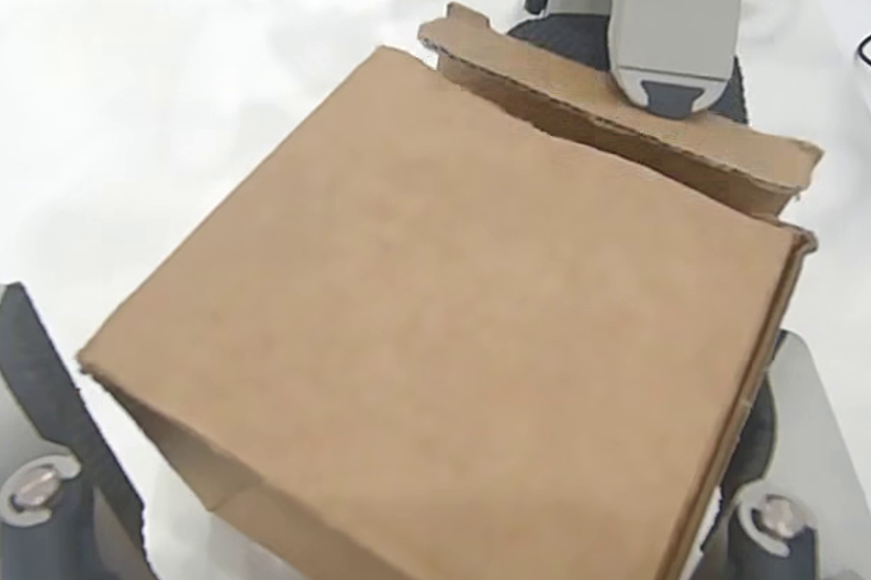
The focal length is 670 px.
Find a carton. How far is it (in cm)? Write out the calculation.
Location: (464, 341)
Edge pixels: (186, 236), (730, 456)
Size in pixels = sqrt((730 - 186)^2 + (456 - 236)^2) = 587 px
Real size: about 8.9 cm
Distance = focal length * real size / size in pixels = 670 * 8.9 / 587 = 10.2 cm
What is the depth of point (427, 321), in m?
0.100
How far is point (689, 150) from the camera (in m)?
0.119
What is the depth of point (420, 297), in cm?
10.3
